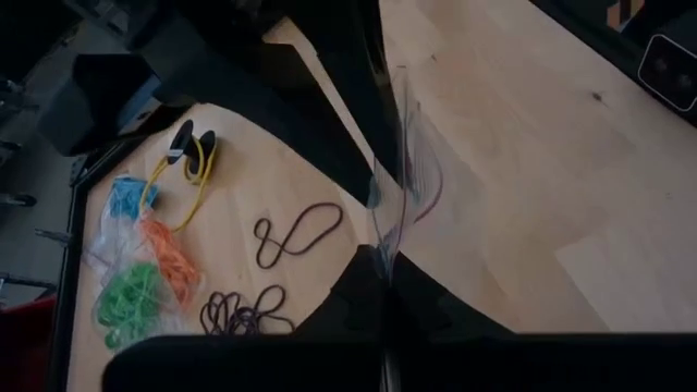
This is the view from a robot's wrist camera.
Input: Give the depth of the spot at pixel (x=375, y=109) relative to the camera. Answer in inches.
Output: Estimated at 4.3 in.
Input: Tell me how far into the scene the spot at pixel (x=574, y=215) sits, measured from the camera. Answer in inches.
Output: 9.7 in or so.
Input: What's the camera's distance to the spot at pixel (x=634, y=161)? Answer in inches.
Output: I'd estimate 9.4 in.
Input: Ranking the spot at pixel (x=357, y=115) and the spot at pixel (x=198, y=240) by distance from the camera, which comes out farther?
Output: The spot at pixel (x=198, y=240), I'd say.
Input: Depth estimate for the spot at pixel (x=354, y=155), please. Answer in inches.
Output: It's 5.0 in away.
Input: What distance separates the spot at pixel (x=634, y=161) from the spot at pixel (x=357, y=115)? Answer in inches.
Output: 9.1 in
